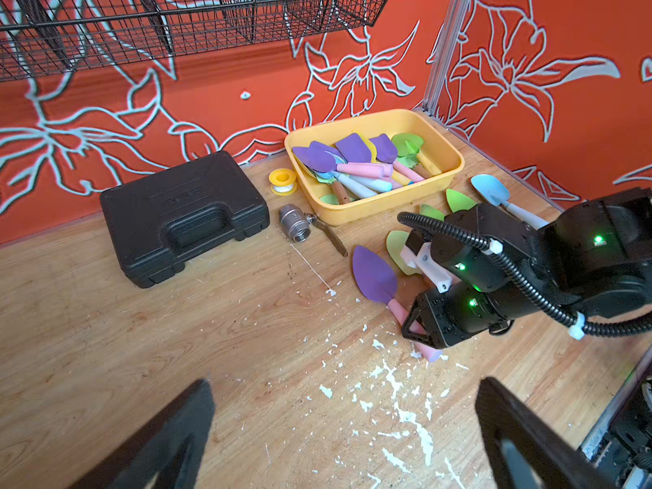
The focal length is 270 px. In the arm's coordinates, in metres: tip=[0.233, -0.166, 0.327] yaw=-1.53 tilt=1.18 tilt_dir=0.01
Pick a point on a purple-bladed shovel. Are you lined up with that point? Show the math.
Purple-bladed shovel: pixel (374, 275)
Going straight down, the gripper lands at: (326, 461)
Error right in the image ≈ 0.075 m
Error up in the image ≈ 0.242 m
Image right, in the arm's axes = (cos(yaw), sin(yaw)) = (cos(-1.53), sin(-1.53)) = (0.041, -0.999)
Image up, in the arm's axes = (-sin(yaw), cos(yaw)) = (0.999, 0.041)
Move = error right × image right + error up × image up = 0.075 × (0.041, -0.999) + 0.242 × (0.999, 0.041) = (0.245, -0.065) m
New position = tip + move = (0.233, -0.166) + (0.245, -0.065) = (0.478, -0.231) m
Length of the move = √(0.245² + (-0.065)²) = 0.253 m
Lined up (within 0.02 m)? 0.253 ≥ 0.02, so no
